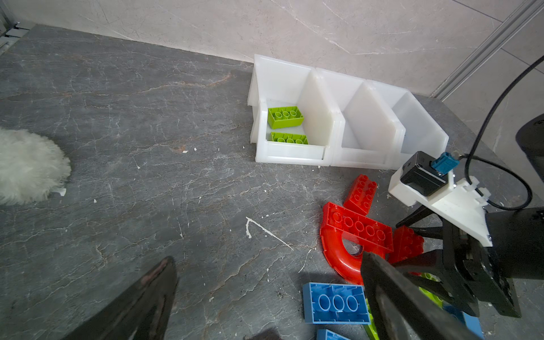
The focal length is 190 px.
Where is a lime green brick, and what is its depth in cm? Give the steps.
Location: (284, 117)
Edges: (284, 106), (286, 127)
Size in the image = sqrt((286 - 284)**2 + (127 - 106)**2) = 21 px
True size ~ 3.9 cm
Distance = focal length * true size / size in the image = 190 * 3.9 / 21 = 35.3 cm
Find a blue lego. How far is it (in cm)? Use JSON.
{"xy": [335, 303], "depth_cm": 20.1}
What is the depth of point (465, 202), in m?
0.186
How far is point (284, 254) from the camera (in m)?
0.231
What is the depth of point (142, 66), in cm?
35.4
